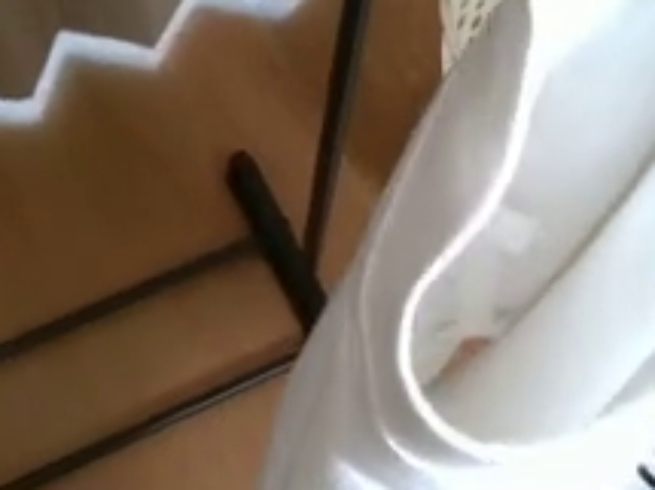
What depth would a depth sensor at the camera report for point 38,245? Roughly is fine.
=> 1.2 m
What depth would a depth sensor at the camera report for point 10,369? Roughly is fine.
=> 1.2 m
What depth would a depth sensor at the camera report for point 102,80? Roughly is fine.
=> 1.3 m
